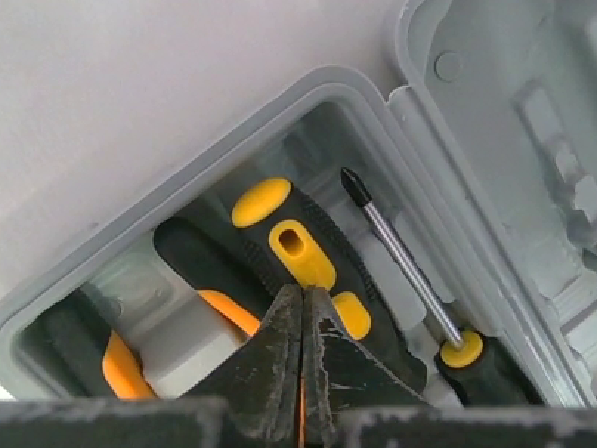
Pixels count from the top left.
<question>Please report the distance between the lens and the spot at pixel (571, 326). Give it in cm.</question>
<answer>The spot at pixel (571, 326) lies at roughly 20.6 centimeters from the camera.</answer>
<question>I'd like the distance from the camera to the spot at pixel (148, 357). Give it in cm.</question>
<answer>The range from the camera to the spot at pixel (148, 357) is 16.0 centimeters.</answer>
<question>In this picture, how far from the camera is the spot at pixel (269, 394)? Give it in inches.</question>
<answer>From where the picture was taken, the spot at pixel (269, 394) is about 3.2 inches away.</answer>
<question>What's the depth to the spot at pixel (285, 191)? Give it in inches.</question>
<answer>Relative to the camera, the spot at pixel (285, 191) sits at a depth of 5.8 inches.</answer>
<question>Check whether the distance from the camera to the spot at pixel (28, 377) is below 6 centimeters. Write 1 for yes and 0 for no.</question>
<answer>0</answer>
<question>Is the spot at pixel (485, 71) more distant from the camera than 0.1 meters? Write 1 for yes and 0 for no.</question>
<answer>1</answer>
